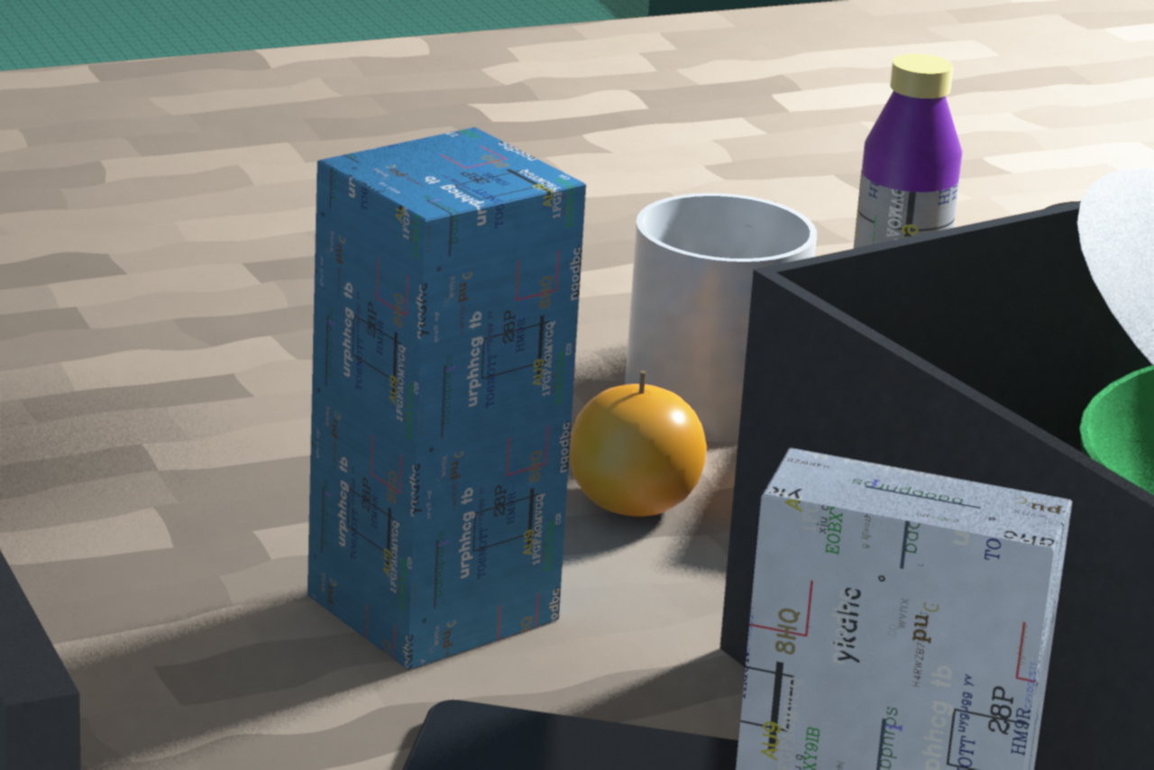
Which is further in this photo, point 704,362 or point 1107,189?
point 704,362

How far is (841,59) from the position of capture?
194.8cm

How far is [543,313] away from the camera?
3.886 ft

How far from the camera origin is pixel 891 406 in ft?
3.653

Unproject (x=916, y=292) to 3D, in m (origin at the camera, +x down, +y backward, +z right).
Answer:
(-0.037, -1.217, 0.138)

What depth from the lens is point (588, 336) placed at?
1.522 m

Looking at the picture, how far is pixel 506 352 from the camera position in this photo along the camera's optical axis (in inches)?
46.44

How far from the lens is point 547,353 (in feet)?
3.918

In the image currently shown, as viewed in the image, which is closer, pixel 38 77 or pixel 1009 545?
pixel 1009 545

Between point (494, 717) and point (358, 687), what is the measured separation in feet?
0.208

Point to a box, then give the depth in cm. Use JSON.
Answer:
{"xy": [442, 391], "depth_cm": 116.6}

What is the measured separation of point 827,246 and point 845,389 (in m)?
0.524

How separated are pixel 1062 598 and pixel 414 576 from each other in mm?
274

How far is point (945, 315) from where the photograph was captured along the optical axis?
123.2cm

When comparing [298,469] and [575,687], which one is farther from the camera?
[298,469]

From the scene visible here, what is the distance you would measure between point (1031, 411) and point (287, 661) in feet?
1.098

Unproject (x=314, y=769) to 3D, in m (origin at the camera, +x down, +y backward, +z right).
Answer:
(0.146, -1.141, -0.100)

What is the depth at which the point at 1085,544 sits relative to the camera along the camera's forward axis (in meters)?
1.036
